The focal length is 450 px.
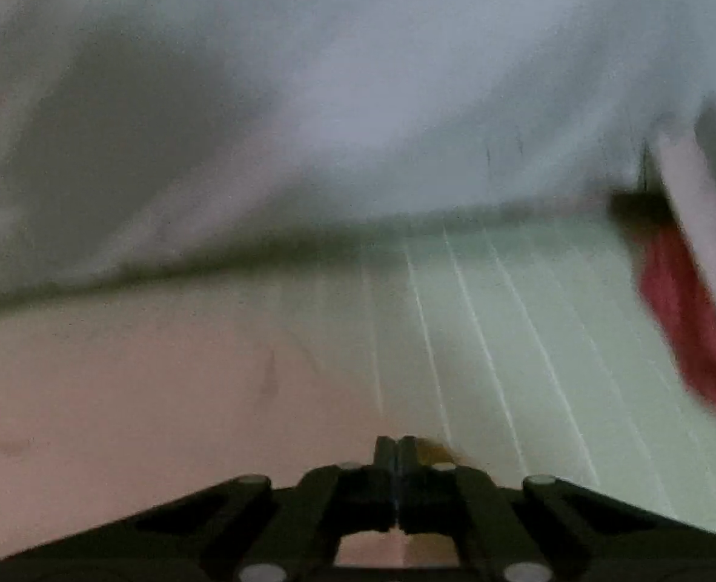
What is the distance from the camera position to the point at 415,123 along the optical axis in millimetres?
312

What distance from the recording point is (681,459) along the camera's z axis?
204mm

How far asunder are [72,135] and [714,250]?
0.491 m

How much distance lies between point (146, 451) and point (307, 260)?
216mm

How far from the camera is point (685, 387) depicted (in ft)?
0.801

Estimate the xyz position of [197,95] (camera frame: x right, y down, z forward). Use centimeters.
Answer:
(-12.0, -14.5, 29.6)

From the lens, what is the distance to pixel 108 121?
0.972ft

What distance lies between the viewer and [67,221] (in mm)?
349

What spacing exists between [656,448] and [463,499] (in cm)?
21.6

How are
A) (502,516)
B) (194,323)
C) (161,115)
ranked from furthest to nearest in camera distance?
(194,323), (161,115), (502,516)

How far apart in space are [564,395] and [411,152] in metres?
0.205

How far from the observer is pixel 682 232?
302mm

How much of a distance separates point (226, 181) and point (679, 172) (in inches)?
14.34

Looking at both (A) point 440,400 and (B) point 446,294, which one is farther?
(B) point 446,294

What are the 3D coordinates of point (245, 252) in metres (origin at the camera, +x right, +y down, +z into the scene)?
(-0.108, -0.037, 0.423)

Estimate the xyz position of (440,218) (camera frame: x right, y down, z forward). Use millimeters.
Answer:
(80, -72, 434)

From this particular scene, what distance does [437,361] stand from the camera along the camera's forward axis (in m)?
0.291

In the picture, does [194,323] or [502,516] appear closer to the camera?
[502,516]

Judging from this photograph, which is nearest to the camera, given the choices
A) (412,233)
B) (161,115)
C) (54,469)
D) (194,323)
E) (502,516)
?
(502,516)

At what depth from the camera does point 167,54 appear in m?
0.271

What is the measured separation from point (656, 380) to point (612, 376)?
0.113ft

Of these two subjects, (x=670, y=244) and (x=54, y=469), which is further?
(x=670, y=244)

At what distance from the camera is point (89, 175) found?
32.4 cm
